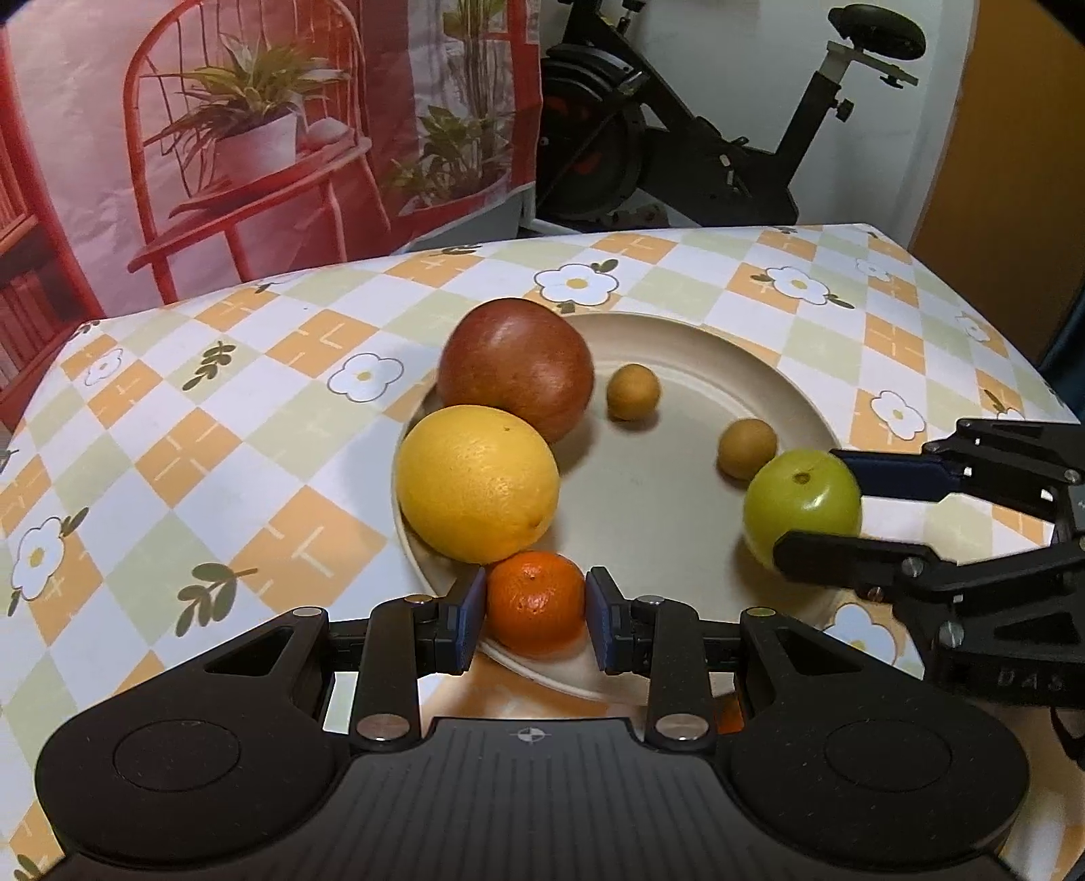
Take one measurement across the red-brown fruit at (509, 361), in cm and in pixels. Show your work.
Physical span ≈ 6.3 cm
Endpoints: (447, 340), (593, 390)
Span in the image = √((593 - 447)² + (390 - 340)²) = 154 px
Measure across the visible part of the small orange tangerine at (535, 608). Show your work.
Physical span ≈ 3.7 cm
Endpoints: (535, 550), (535, 661)
Span in the image = 661 - 550 = 111 px
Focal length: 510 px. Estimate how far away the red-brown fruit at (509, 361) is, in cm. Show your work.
Distance = focal length · physical span / span in the image = 510 · 6.3 / 154 = 20.9 cm
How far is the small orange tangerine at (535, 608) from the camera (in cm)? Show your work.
Distance = focal length · physical span / span in the image = 510 · 3.7 / 111 = 17.0 cm
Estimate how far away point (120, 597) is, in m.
0.177
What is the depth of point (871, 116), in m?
0.833
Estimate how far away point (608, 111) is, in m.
0.978
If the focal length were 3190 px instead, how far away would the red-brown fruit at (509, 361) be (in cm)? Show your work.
Distance = focal length · physical span / span in the image = 3190 · 6.3 / 154 = 130.5 cm
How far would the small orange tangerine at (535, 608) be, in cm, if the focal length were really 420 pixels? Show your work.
Distance = focal length · physical span / span in the image = 420 · 3.7 / 111 = 14.0 cm
